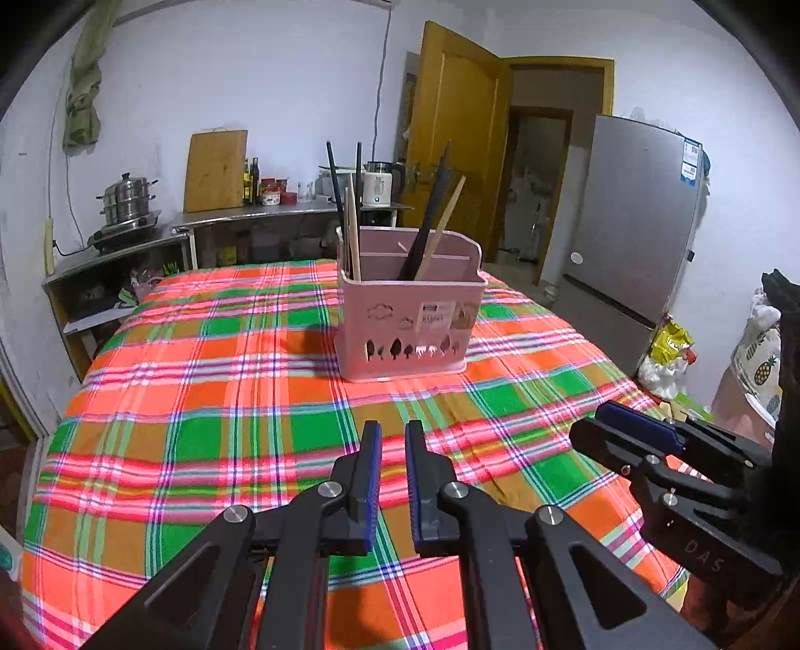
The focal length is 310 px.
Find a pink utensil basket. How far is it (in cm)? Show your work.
Pixel: (395, 330)
Edges: (339, 303), (479, 307)
Span in pixels = sqrt((479 - 339)^2 + (307 - 303)^2) = 140 px
Actual span ≈ 14.2 cm
Distance = focal length * actual span / span in pixels = 310 * 14.2 / 140 = 31.4 cm
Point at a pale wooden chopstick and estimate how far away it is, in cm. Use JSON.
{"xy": [429, 256], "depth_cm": 30.4}
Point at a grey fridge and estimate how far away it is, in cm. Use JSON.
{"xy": [634, 233], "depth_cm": 85.1}
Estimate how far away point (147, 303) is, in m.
0.40
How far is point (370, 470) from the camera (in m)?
0.09
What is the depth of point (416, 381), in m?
0.33
